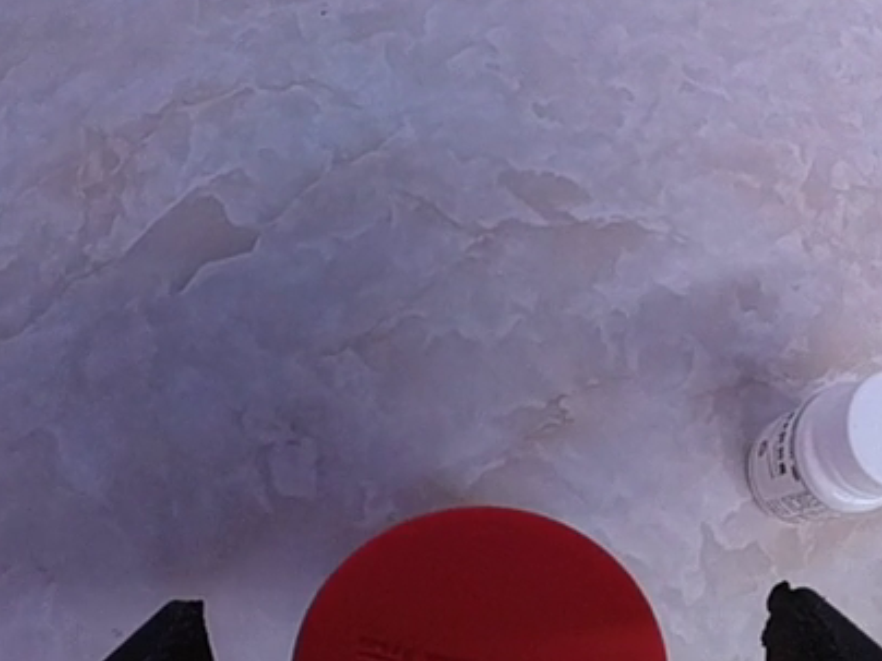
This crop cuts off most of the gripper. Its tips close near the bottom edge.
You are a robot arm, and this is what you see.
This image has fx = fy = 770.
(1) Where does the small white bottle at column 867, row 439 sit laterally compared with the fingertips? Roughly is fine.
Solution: Right 9 cm.
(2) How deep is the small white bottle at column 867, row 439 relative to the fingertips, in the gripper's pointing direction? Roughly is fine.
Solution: Approx. 6 cm.
